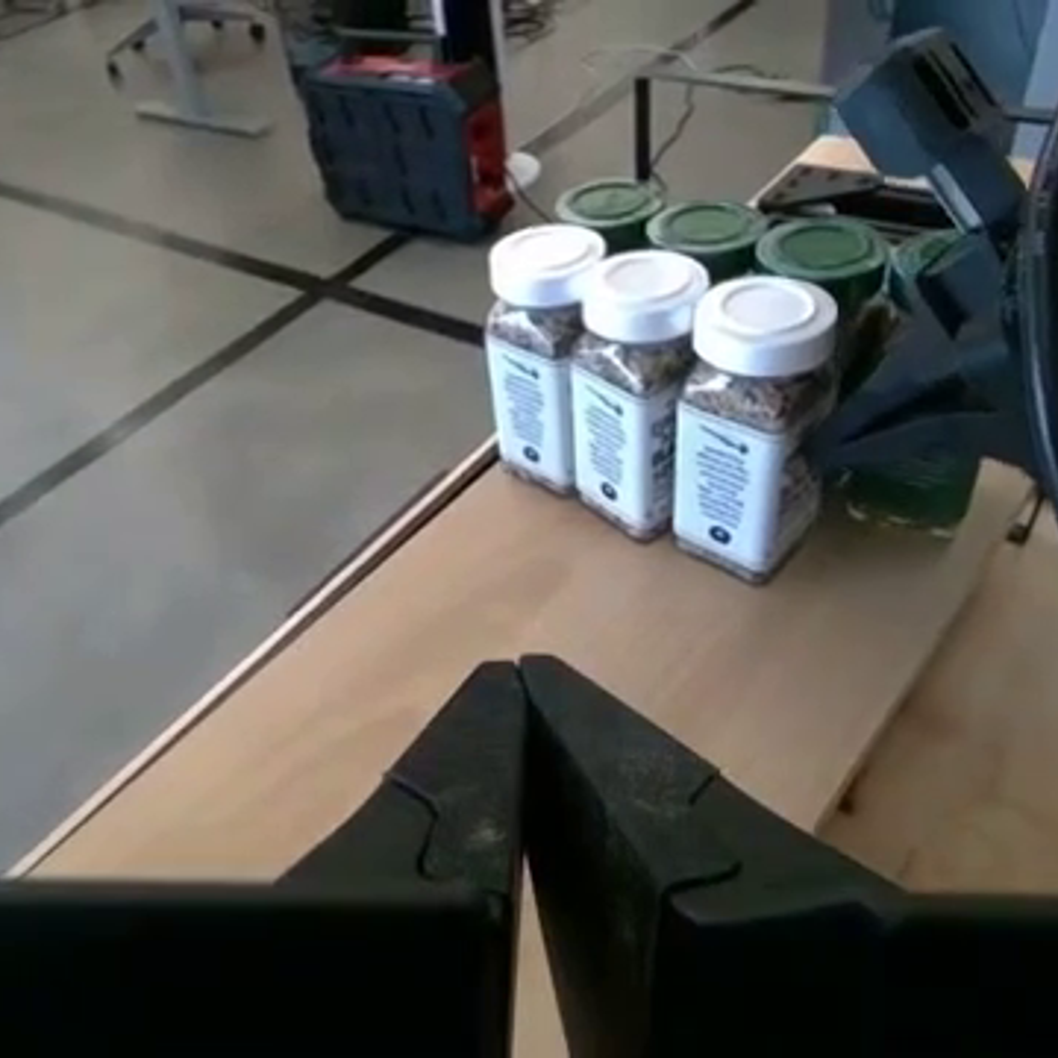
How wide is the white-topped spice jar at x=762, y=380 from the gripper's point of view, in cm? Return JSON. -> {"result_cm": 4}
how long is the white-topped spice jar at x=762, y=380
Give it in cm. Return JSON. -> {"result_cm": 11}
